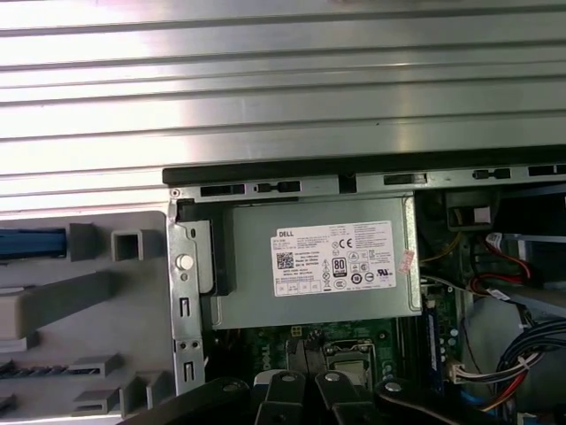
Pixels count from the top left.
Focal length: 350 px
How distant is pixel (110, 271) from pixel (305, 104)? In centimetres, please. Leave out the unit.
27.7
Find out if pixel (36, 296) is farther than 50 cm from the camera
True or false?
false
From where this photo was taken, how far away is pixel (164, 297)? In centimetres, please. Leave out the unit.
37.1
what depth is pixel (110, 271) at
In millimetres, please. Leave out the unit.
370
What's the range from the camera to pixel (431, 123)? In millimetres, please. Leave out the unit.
385
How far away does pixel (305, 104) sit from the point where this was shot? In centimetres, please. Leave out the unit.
38.3
